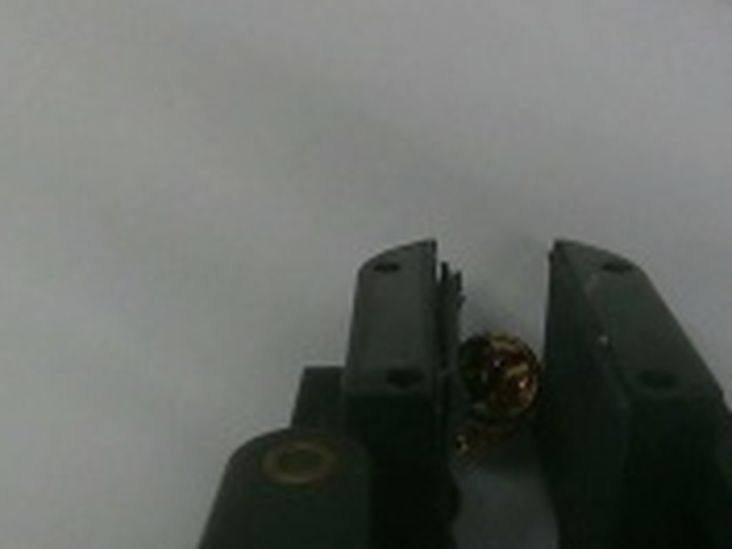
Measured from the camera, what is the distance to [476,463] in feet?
0.315

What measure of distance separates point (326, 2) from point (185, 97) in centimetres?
2.6

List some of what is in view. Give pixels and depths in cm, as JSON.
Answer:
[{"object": "small round brassy bead", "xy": [492, 376], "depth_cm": 9.5}]

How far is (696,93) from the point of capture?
132mm

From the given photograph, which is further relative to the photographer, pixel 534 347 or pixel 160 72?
pixel 160 72

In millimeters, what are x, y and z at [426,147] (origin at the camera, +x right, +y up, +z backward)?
(9, 18, -129)

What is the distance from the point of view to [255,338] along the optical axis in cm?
11.8

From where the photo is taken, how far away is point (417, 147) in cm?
12.9

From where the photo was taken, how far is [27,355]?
0.117m

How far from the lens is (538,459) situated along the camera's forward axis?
95mm

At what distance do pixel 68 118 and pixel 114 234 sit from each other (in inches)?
0.79

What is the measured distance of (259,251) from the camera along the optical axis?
0.123 meters

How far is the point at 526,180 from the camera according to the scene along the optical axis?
0.416 ft

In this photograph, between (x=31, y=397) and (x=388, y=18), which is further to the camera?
(x=388, y=18)

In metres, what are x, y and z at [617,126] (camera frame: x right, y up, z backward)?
(0.037, 0.022, -0.130)

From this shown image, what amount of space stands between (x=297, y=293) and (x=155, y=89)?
3.8 cm
